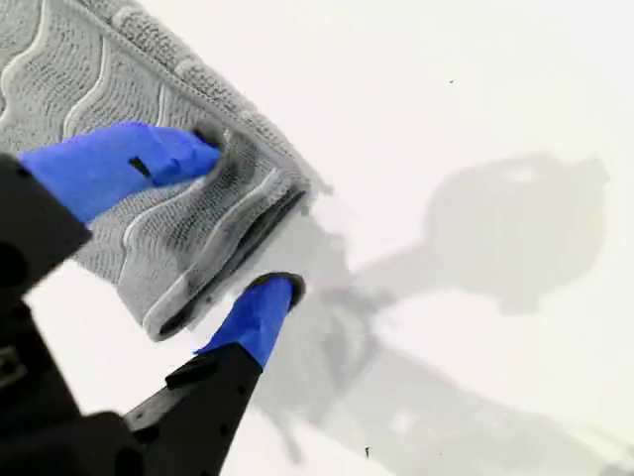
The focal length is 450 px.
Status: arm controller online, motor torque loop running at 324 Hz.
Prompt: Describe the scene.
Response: A gripper with blue-covered fingers reaches in from the left over a folded grey cloth with a wavy pattern. The cloth lies on a plain white surface. Grey shadows fall across the surface to the right, and there are a few tiny dark specks on it.

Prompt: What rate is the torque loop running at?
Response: The torque loop is running at 324 Hz.

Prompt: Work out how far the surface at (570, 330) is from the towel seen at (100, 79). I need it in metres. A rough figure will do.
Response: 0.19m.

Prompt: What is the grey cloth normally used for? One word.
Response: Drying

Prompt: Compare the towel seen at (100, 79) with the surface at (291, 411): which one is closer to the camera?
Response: The towel seen at (100, 79).

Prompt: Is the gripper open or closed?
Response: The gripper is open, with a gap between its two fingertips.

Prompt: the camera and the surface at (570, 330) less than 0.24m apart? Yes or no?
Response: Yes.

